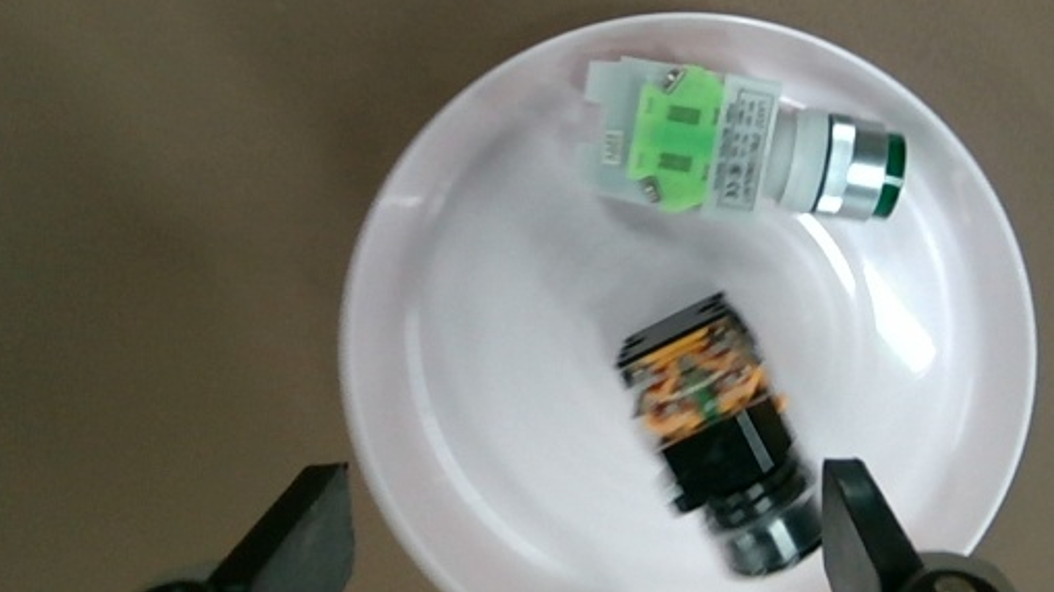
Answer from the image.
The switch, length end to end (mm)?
69 millimetres

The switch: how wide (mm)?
33 millimetres

